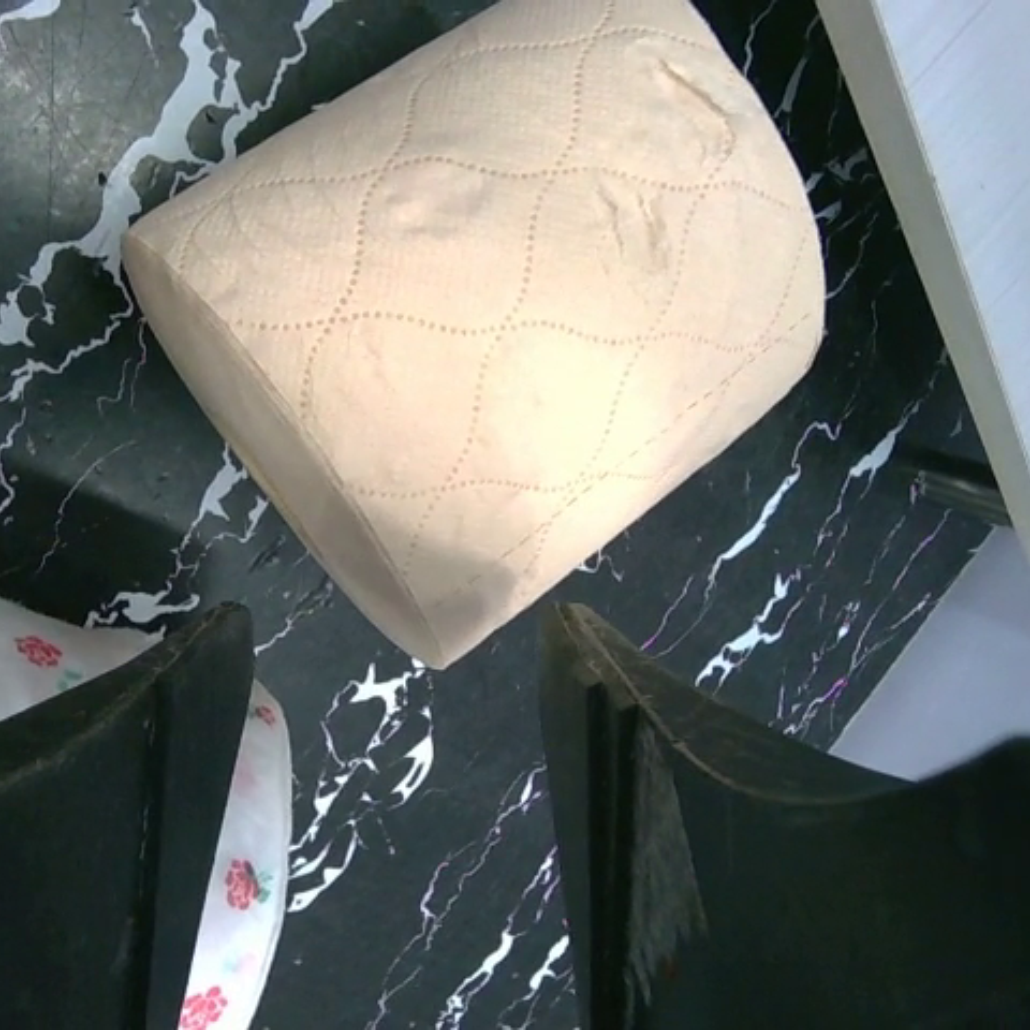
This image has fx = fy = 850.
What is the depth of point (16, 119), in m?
0.183
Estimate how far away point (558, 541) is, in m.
0.162
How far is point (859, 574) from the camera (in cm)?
38.0
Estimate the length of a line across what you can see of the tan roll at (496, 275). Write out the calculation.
True span ≈ 9.9 cm
Edge pixels: (360, 84), (656, 500)
Apparent span = √((656 − 360)² + (500 − 84)²) = 511 px
